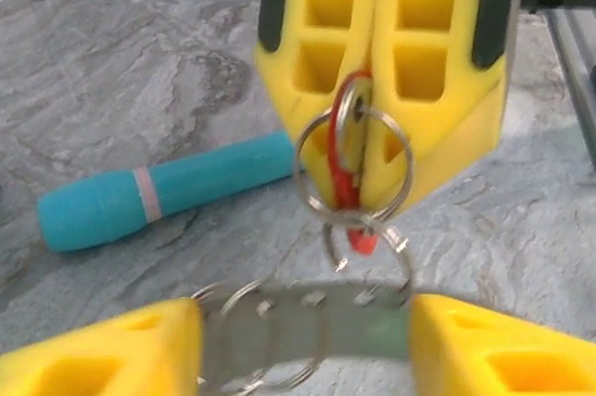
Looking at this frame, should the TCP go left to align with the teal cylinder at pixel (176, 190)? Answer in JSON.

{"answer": true}

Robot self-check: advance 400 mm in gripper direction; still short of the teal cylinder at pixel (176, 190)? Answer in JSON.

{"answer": false}

